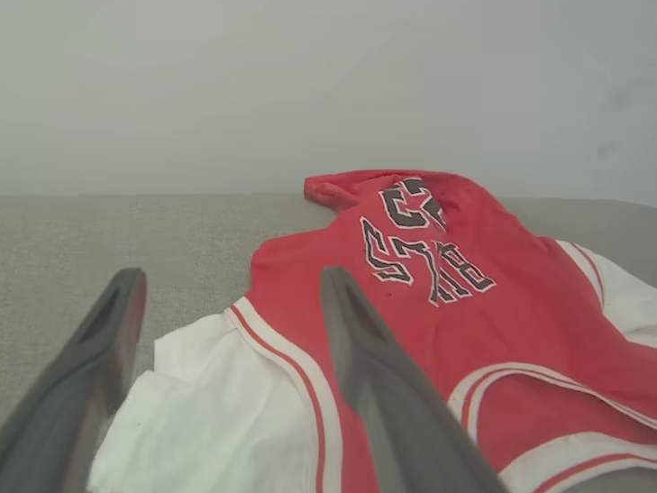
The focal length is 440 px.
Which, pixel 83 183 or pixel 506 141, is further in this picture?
pixel 506 141

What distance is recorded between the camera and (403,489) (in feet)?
0.213

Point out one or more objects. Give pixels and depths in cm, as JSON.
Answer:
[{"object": "garment", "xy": [486, 335], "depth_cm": 32.3}]

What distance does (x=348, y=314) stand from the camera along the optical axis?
0.293 feet

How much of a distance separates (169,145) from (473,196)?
394mm

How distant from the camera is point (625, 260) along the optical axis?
1.595 ft

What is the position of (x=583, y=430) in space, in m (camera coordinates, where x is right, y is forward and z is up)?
(0.145, 0.274, -0.106)

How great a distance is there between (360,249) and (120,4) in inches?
16.67

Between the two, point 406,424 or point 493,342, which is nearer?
point 406,424

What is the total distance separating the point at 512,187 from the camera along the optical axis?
0.835 m

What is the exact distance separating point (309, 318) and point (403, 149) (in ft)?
1.666

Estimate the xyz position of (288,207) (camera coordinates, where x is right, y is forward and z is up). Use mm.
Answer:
(-41, 460, 40)

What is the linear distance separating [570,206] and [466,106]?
0.216m

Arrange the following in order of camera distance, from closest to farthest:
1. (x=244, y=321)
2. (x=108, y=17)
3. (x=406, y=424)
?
1. (x=406, y=424)
2. (x=244, y=321)
3. (x=108, y=17)

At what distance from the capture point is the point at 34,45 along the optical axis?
473mm

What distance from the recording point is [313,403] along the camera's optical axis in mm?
213

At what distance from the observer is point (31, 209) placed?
366mm

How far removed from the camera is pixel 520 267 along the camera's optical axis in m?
0.393
